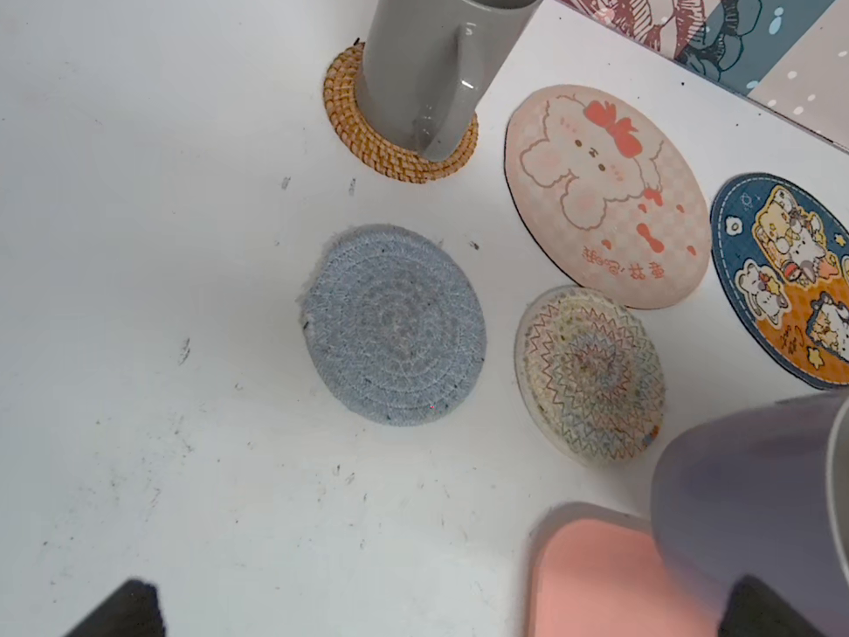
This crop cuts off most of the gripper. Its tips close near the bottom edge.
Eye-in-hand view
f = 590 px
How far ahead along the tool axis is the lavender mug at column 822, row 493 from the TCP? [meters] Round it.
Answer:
0.07
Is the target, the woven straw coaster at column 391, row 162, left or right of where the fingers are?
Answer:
left
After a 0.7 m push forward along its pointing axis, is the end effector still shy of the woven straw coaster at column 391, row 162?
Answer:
No
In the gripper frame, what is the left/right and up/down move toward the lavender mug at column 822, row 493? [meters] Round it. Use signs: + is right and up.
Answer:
(+0.12, -0.06)
